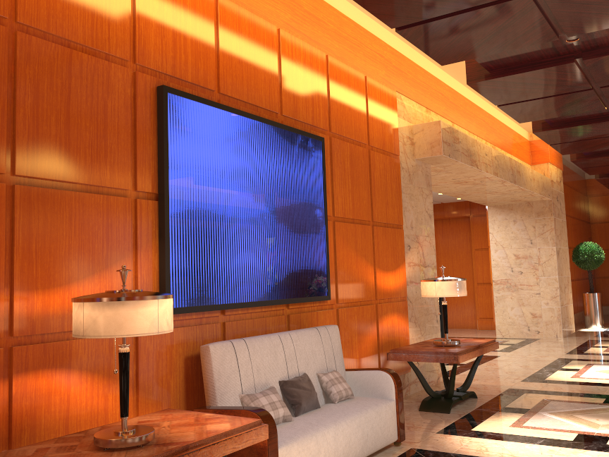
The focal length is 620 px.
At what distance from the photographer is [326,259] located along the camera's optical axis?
5502 millimetres

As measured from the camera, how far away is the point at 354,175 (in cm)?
619

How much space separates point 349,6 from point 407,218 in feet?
8.08

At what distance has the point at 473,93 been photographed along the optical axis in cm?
991

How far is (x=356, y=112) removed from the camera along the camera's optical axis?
6.32m

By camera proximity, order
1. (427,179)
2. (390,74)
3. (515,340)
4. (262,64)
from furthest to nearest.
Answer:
(515,340)
(427,179)
(390,74)
(262,64)

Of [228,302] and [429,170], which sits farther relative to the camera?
[429,170]

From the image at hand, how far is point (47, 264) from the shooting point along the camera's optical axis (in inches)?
127

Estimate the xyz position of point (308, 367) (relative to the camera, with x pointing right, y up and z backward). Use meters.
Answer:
(0.03, -1.03, -4.66)

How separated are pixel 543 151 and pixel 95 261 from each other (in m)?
11.2

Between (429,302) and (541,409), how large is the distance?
6.46 feet

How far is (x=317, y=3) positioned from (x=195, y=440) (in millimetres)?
4359

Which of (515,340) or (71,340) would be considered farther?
(515,340)

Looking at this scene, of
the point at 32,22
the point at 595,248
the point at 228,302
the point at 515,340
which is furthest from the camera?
the point at 595,248

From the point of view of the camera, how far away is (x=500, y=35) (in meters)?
5.19

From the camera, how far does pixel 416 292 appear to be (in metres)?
7.37

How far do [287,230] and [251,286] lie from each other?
0.65 m

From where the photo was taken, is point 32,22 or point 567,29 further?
point 567,29

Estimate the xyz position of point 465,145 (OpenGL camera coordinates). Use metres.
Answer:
(2.12, 1.09, -8.22)

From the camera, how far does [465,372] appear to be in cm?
852

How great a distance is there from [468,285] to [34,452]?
44.1 ft

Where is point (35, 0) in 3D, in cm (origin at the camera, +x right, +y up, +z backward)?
(-143, 121, -327)

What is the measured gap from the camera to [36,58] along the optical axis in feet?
10.7
